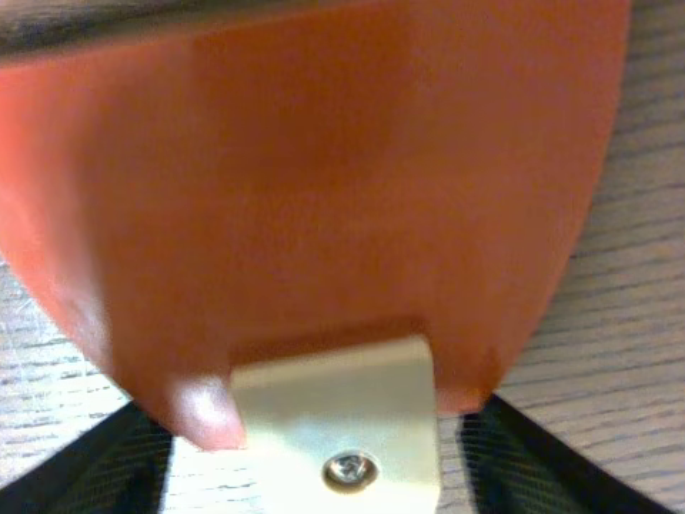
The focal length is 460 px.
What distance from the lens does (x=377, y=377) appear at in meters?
0.07

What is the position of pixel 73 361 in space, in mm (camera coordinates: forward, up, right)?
(90, -21, -54)

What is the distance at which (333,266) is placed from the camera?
0.07 m

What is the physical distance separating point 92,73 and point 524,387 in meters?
0.10

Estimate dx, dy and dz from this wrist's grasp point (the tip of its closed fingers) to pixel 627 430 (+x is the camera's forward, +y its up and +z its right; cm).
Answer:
(1.5, -0.5, 7.1)

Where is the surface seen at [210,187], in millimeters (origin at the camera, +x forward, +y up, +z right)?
(64, 10, -19)

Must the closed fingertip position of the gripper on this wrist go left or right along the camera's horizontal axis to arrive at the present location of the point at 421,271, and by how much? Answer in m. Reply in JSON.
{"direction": "right", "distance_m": 0.018}

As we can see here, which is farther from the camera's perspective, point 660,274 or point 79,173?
point 660,274

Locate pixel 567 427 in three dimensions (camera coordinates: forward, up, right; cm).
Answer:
(10.8, -3.9, 5.1)

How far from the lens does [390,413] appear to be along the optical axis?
7.6 centimetres

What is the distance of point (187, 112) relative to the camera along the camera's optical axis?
6.1 centimetres

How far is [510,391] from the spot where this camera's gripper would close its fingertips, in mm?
44

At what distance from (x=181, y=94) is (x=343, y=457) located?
2.49 inches

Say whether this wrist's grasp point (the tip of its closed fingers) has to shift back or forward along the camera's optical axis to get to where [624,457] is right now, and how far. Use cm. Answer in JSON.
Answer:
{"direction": "forward", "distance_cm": 1.8}

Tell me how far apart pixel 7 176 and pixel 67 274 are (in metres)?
0.02

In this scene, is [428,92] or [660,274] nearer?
[428,92]

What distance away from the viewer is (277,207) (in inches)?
2.61

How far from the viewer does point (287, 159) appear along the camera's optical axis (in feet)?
0.21

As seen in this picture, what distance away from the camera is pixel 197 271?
68 mm

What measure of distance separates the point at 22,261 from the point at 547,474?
82 millimetres

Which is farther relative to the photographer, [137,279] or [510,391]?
[510,391]

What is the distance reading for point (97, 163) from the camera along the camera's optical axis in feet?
0.20

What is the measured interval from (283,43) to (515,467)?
7.1 cm

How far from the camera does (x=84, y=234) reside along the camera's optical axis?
6.5cm

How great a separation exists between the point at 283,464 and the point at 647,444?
8.9 cm
